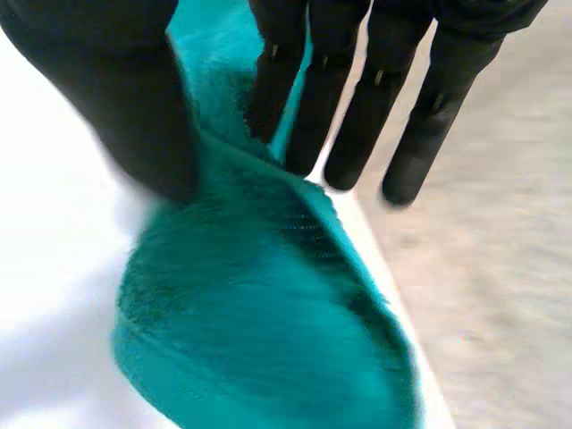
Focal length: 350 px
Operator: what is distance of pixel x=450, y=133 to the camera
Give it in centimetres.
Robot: Approximately 65.6 centimetres.
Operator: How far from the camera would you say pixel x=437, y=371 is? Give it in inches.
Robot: Approximately 25.4 inches.
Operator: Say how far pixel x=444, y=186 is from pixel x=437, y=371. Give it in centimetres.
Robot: Approximately 34.4 centimetres.
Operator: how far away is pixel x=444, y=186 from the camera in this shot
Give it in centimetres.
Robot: Approximately 65.8 centimetres.
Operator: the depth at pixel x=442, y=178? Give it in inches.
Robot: Approximately 26.0 inches.
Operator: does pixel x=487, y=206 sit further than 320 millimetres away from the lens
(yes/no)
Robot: Yes.
